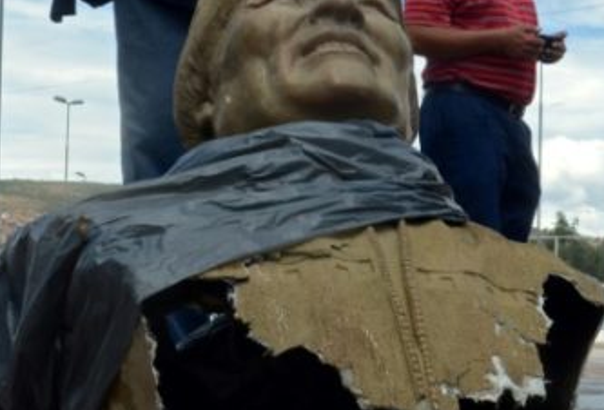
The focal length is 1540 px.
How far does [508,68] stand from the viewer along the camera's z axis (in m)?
5.08

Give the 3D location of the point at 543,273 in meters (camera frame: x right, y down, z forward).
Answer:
(0.41, 0.12, 2.64)

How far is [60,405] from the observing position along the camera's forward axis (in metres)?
2.77

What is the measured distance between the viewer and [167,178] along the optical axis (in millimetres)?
2812

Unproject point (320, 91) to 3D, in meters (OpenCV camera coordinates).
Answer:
(0.04, -0.23, 3.11)

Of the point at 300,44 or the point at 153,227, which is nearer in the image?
the point at 153,227

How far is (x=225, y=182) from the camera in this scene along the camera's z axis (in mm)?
2787

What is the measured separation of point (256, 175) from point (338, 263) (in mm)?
332

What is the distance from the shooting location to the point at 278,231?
8.46ft

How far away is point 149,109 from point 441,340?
1481mm

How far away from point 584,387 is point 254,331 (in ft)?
18.5

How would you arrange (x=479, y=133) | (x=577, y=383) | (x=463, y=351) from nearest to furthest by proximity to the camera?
(x=463, y=351)
(x=577, y=383)
(x=479, y=133)

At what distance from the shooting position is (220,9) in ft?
11.0

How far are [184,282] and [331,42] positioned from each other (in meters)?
0.90

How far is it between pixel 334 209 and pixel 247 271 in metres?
0.26

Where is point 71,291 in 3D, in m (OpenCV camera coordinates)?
(-0.40, 0.15, 2.66)

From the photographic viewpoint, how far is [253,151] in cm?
287

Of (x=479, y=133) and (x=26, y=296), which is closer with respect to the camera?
(x=26, y=296)

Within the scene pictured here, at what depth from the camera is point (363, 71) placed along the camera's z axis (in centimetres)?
314

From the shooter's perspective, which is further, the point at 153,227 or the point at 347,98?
the point at 347,98

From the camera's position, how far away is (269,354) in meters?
2.57

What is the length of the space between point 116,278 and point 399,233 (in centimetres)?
49

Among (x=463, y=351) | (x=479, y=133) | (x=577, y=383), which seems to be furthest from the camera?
(x=479, y=133)
